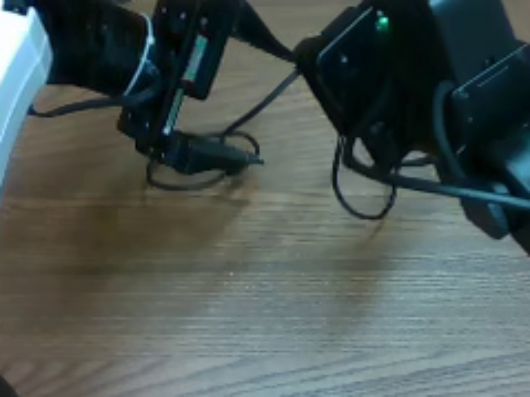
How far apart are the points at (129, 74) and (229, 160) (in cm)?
9.7
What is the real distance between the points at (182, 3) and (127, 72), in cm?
6.2
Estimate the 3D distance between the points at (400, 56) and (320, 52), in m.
0.085
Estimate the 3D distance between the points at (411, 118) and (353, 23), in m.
0.077
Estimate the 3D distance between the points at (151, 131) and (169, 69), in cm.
4.1
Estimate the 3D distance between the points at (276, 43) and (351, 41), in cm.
8.9
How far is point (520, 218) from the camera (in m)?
0.497
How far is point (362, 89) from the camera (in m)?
0.615
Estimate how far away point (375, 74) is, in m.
0.608
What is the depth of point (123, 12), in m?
0.637
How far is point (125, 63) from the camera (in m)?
0.631
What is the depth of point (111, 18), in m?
0.626
